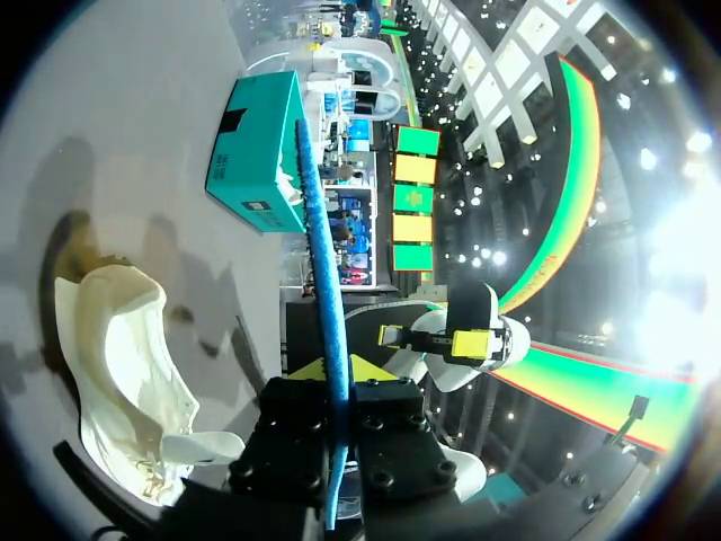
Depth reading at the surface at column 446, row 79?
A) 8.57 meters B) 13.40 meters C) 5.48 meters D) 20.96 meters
C
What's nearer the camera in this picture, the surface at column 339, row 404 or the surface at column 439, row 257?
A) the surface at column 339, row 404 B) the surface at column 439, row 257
A
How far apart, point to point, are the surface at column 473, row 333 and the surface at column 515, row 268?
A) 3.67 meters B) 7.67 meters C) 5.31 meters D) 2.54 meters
C
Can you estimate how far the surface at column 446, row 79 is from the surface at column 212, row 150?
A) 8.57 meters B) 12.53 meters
A
